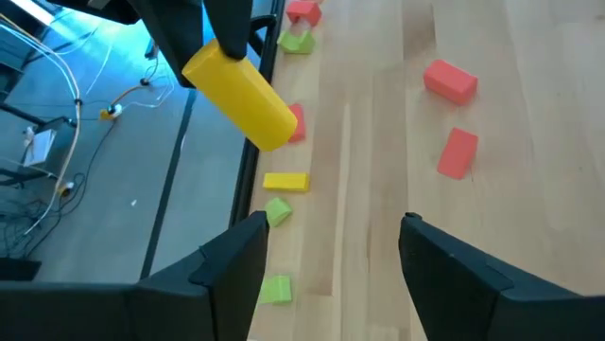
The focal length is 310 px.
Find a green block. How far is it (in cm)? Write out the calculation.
Location: (278, 209)
Endpoints: (267, 202), (283, 220)
Span in the image = √((283 − 267)² + (220 − 202)²) = 24 px
Actual span ≈ 3.6 cm
Depth = focal length × actual span / span in the image = 310 × 3.6 / 24 = 46.5 cm
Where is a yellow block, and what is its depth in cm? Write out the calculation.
Location: (228, 79)
Endpoints: (199, 51), (288, 138)
Span in the image = √((288 − 199)² + (138 − 51)²) = 124 px
Actual span ≈ 6.3 cm
Depth = focal length × actual span / span in the image = 310 × 6.3 / 124 = 15.8 cm
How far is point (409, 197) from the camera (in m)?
0.386
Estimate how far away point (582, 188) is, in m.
0.313
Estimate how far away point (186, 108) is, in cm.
208.5
